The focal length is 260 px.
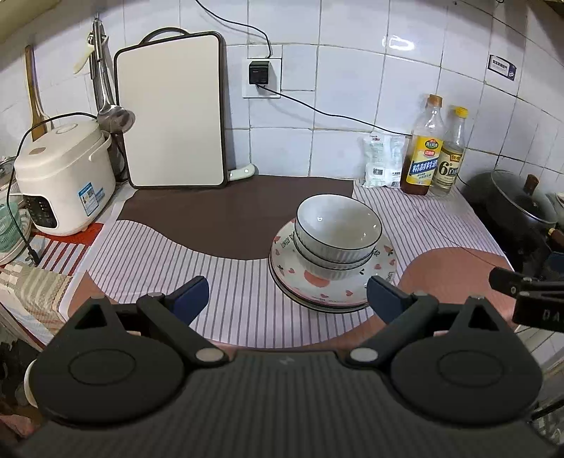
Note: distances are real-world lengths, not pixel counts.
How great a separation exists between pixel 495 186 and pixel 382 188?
318mm

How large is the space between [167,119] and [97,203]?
0.260 meters

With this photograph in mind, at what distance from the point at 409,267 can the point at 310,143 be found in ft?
1.212

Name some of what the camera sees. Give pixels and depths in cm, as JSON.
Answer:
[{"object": "cooking-wine bottle", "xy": [421, 152], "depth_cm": 56.3}]

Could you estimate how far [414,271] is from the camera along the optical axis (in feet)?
1.458

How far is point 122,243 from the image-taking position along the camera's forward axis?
1.540 feet

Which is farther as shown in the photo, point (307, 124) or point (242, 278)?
point (307, 124)

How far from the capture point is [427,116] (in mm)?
535

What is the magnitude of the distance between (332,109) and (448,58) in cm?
33.6

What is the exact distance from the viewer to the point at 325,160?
2.158 feet

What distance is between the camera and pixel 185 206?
1.859 ft

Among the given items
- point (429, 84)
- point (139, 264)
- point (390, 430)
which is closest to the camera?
point (390, 430)

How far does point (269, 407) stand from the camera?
1.73 inches

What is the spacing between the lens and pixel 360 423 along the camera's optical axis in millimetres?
39

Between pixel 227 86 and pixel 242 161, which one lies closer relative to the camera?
pixel 227 86

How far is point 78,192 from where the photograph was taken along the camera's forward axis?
432mm

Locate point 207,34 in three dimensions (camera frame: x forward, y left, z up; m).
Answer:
(0.428, 0.168, 0.382)

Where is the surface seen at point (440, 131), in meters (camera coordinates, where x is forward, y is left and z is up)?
(0.540, -0.369, 0.212)
